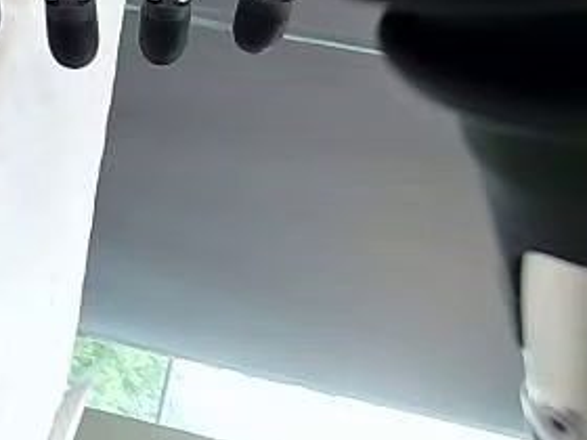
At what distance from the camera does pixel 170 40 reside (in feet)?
0.576

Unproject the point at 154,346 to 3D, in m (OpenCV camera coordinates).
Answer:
(-0.390, 0.356, 1.809)

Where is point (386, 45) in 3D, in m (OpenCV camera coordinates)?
(0.011, -0.021, 0.083)

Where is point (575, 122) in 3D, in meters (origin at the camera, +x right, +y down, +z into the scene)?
(0.027, -0.010, 0.072)

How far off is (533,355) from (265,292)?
1656mm

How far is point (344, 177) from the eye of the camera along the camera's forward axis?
1.644 meters

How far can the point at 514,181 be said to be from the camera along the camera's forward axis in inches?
3.50

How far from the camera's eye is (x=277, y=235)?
1.696m

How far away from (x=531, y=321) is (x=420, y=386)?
1880 mm

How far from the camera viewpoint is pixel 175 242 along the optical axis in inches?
66.09

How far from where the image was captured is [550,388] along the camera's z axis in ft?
0.395

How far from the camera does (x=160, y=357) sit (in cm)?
186.9

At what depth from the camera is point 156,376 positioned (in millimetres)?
1907

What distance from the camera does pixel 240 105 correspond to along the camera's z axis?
1.544m
